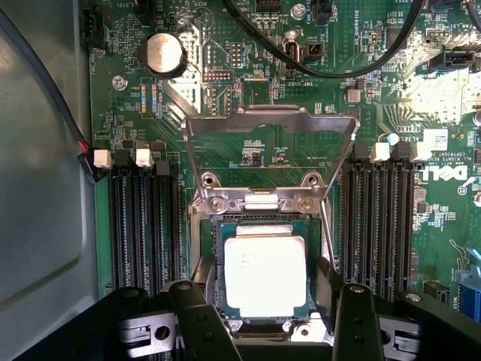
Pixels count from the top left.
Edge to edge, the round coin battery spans 1.0 inches.
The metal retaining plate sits 3.8 inches from the camera.
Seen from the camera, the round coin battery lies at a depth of 5.9 inches.
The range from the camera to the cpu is 5.7 inches.
